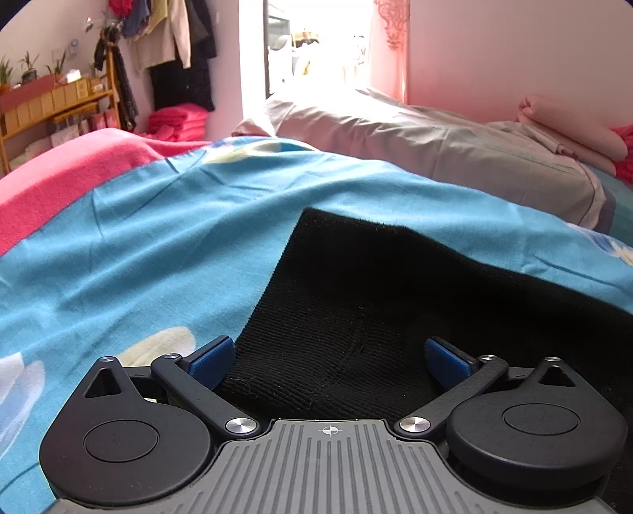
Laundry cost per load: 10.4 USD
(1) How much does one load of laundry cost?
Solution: One load of laundry costs 10.4 USD.
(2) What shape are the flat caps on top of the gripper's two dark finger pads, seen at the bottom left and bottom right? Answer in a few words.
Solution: Round, like discs
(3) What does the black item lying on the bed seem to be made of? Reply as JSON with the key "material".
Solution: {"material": "fabric"}
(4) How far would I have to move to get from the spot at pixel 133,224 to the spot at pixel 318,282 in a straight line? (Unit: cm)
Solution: distance from the spot at pixel 133,224 to the spot at pixel 318,282 is roughly 20.4 centimetres
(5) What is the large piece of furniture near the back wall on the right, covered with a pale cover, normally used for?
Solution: It is normally used for sleeping or resting on.
